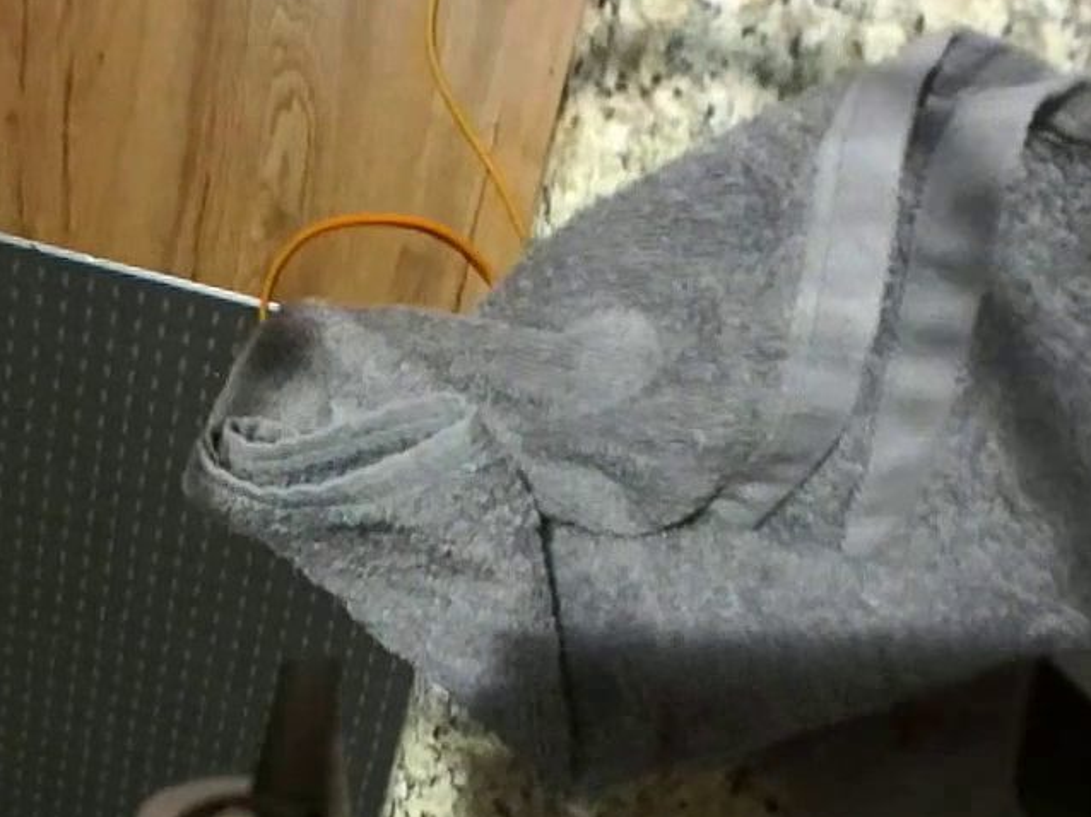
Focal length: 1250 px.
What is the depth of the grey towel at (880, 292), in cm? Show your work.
Actual size ≈ 16.5 cm
Edges: (861, 711), (891, 64)
Size in the image = √((891 - 861)² + (711 - 64)²) = 648 px
Distance from the camera = focal length × actual size / size in the image = 1250 × 16.5 / 648 = 31.8 cm
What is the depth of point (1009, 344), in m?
0.332
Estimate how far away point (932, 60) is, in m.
0.308
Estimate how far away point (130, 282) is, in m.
1.222
